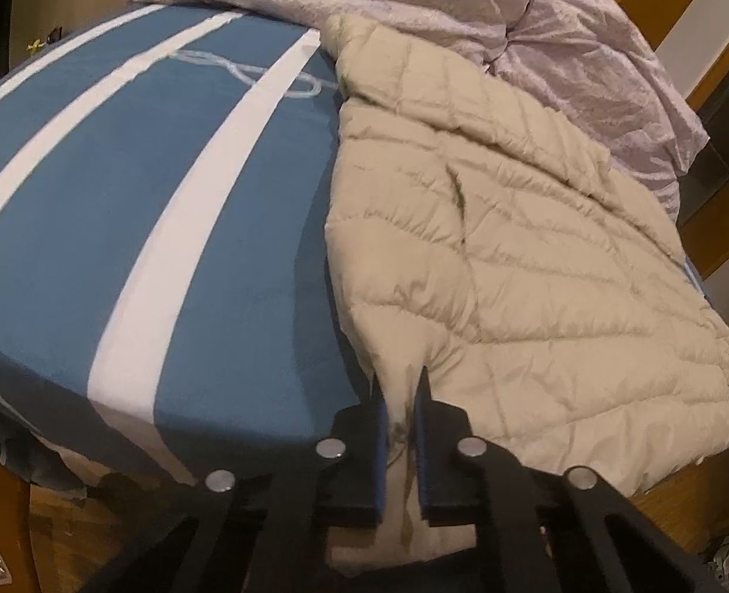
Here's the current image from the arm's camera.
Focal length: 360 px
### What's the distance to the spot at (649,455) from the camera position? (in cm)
around 12.9 centimetres

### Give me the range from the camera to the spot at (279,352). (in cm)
around 13.7 centimetres

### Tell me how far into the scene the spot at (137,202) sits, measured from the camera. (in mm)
around 149 millimetres

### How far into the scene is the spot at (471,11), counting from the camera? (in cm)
around 41.0 centimetres

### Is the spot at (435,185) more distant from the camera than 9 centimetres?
yes

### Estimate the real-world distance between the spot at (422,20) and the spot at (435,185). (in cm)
around 39.3 centimetres

